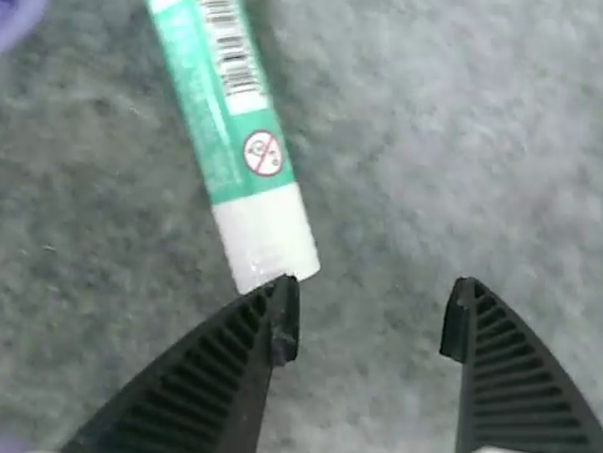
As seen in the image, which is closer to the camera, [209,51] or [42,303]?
[209,51]

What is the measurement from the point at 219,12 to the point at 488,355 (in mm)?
90

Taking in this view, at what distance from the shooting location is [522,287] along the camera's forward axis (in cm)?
14.0

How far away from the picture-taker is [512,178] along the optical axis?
0.456ft

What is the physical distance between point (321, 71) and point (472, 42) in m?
0.039

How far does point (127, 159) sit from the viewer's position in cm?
14.2

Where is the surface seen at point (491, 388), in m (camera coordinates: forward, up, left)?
(0.093, -0.027, -0.032)

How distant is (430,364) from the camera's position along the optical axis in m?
0.142

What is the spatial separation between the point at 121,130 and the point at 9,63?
0.032 m

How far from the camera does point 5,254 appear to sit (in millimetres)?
145

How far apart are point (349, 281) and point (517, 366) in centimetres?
5.2

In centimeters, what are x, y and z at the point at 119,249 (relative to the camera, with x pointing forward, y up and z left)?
(14.4, -0.6, 4.5)

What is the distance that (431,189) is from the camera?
5.51 inches

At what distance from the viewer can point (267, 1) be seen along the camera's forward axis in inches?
5.47

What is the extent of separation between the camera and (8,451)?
14.7 cm

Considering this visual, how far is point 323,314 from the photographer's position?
0.143 m

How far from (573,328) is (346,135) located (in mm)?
77

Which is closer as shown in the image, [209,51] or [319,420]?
[209,51]

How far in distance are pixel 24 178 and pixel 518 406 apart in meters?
0.124

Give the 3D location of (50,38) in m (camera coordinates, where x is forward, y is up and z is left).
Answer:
(0.141, 0.046, 0.062)

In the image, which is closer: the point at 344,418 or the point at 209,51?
the point at 209,51
